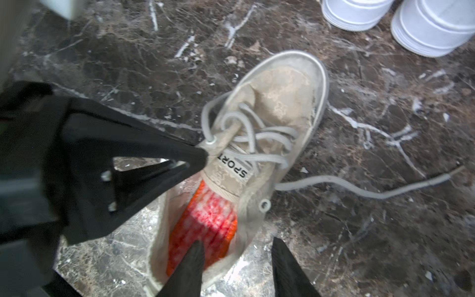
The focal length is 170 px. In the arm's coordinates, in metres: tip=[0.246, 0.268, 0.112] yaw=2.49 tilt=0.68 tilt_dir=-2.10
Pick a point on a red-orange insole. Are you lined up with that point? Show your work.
Red-orange insole: pixel (206, 223)
Going straight down, the gripper lands at: (239, 237)
Gap right in the image ≈ -0.032 m
Gap up in the image ≈ 0.003 m
Image right, in the arm's axes = (cos(yaw), sin(yaw)) = (cos(2.49), sin(2.49)) = (-0.795, 0.606)
Image up, in the arm's axes = (-sin(yaw), cos(yaw)) = (-0.606, -0.795)
Move = gap right × image right + gap up × image up = -0.032 × (-0.795, 0.606) + 0.003 × (-0.606, -0.795) = (0.024, -0.022) m
New position = tip + move = (0.246, 0.268) + (0.024, -0.022) = (0.270, 0.246) m
Length of the move = √(0.024² + (-0.022)²) = 0.033 m
Lined up (within 0.02 m)? 0.033 ≥ 0.02, so no
